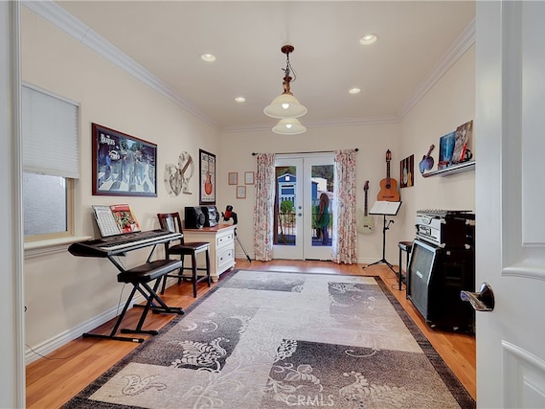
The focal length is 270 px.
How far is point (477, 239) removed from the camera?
0.74m

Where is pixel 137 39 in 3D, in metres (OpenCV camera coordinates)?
(-1.28, -1.56, 2.57)

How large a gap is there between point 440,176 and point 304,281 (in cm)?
222

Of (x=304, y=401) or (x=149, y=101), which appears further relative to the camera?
(x=149, y=101)

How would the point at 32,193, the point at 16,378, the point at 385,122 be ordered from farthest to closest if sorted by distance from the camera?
1. the point at 385,122
2. the point at 32,193
3. the point at 16,378

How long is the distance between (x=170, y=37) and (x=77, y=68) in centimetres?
85

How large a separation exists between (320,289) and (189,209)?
2.25 metres

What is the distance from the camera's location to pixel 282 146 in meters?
5.40

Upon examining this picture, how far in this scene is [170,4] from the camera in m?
2.10

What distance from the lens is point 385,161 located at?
5015 mm

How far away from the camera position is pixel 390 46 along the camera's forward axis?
8.80 feet

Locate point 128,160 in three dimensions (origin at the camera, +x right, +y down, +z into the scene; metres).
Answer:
(-1.57, -0.48, 2.97)

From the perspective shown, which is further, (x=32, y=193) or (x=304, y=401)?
(x=32, y=193)

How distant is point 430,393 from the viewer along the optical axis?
5.41ft

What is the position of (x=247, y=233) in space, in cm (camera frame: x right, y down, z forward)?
(-51, 59, 557)

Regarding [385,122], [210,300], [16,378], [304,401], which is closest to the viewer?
[16,378]

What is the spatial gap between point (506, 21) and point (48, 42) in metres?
2.86

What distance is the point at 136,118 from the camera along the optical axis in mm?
3111

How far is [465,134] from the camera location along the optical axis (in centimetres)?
256

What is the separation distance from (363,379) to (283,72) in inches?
123

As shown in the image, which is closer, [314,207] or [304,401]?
[304,401]

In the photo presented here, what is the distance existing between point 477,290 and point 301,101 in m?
3.85

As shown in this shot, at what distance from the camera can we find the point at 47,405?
1.55 metres
